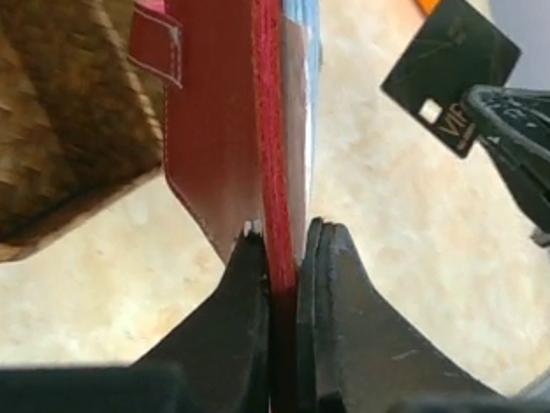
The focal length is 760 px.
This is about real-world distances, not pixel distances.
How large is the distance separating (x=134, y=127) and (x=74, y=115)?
0.04 metres

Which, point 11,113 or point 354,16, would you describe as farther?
point 354,16

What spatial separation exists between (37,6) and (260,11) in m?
0.30

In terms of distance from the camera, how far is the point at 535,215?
0.39 meters

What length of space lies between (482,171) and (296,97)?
708mm

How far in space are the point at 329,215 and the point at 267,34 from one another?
1.580 feet

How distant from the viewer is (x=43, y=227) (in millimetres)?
371

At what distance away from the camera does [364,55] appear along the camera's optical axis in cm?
66.5

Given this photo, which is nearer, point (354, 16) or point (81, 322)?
point (81, 322)

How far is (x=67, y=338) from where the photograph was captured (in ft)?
1.36

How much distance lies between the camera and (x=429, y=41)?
14.77 inches

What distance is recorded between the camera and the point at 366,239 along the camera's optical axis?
2.045 feet

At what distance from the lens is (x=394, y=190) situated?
0.66 metres

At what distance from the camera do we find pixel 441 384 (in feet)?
0.27

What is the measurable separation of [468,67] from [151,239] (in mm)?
213

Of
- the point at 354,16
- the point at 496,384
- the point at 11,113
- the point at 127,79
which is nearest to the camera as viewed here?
the point at 127,79

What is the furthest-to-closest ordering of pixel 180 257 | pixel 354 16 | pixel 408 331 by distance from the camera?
1. pixel 354 16
2. pixel 180 257
3. pixel 408 331

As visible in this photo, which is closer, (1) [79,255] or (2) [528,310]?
(1) [79,255]

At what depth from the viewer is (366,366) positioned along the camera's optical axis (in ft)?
0.29

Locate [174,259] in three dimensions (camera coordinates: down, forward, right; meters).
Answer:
(0.032, 0.476, -0.061)

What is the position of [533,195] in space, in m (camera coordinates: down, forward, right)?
(-0.006, 0.381, 0.131)

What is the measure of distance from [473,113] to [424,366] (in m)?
0.29

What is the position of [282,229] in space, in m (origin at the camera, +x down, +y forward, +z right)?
(0.003, 0.117, 0.001)
